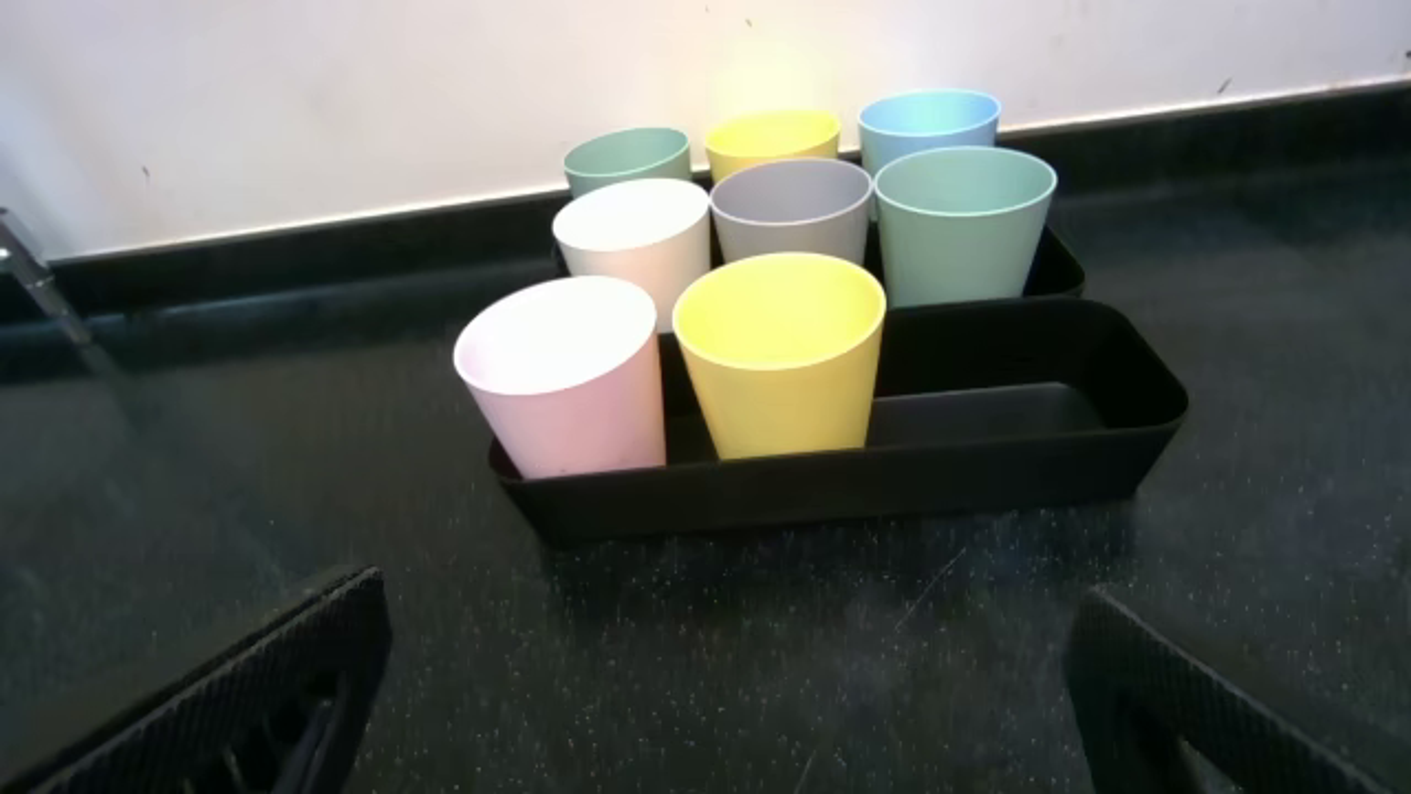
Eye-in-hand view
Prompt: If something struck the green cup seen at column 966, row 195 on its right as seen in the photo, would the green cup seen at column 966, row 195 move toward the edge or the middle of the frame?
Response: the middle

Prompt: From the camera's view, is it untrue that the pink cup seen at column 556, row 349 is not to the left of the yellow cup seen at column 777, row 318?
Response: yes

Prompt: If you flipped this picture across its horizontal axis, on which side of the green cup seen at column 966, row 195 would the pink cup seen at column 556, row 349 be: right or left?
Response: left

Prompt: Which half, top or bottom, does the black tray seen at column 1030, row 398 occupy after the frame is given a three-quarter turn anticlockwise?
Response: bottom

